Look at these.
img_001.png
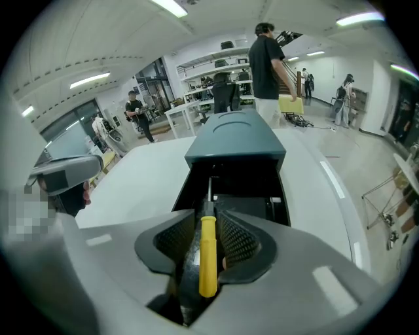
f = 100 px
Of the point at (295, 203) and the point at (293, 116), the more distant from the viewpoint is the point at (293, 116).
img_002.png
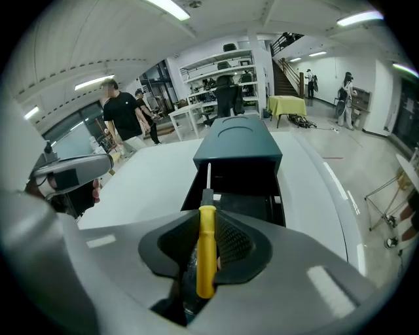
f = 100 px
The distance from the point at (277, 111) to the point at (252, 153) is 226.3 centimetres.
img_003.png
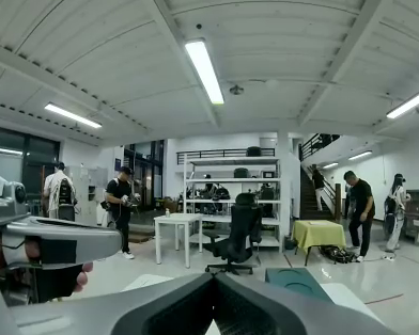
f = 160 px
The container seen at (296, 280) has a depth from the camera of 38.3 centimetres.
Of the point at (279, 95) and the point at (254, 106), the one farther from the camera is the point at (254, 106).
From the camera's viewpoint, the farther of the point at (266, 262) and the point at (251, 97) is the point at (251, 97).
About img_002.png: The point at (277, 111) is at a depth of 164.5 centimetres.
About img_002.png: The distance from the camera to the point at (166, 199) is 22.2 centimetres.
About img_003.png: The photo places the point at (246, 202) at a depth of 178.9 centimetres.
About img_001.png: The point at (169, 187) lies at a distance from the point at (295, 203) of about 25.6 centimetres.
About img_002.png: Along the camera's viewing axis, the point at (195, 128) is 221.5 centimetres out.
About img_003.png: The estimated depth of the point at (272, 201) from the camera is 289.1 centimetres.
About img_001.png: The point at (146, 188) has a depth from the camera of 23.7 centimetres.
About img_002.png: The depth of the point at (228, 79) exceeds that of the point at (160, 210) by 95.2 centimetres.
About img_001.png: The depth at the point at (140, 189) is 23.7 centimetres.
